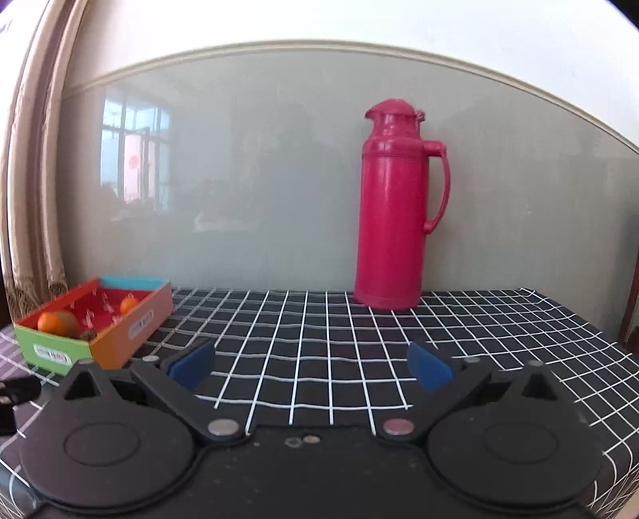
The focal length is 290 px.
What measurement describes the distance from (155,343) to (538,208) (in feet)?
2.898

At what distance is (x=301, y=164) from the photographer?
1.935 feet

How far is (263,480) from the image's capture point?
42 millimetres

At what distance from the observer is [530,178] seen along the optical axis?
0.577m

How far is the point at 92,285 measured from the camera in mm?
444

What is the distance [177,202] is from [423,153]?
1.714 feet

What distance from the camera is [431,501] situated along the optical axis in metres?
0.035

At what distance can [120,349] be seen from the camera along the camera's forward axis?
1.005 feet

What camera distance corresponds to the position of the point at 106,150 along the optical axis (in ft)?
1.881

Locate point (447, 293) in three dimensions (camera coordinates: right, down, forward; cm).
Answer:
(30.1, 4.8, 61.7)

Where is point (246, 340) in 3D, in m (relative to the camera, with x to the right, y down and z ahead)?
(-0.096, 0.100, 0.418)

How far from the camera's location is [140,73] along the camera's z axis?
0.522 metres

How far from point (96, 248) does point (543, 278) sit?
1.217 metres

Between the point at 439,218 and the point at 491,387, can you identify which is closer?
the point at 491,387

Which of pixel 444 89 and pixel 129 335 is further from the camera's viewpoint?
pixel 444 89

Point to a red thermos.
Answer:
[393, 208]

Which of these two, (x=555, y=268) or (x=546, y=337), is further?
(x=555, y=268)

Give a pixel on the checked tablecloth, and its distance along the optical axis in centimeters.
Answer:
(320, 383), 32.3 centimeters

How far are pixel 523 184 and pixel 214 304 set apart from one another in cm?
76.6
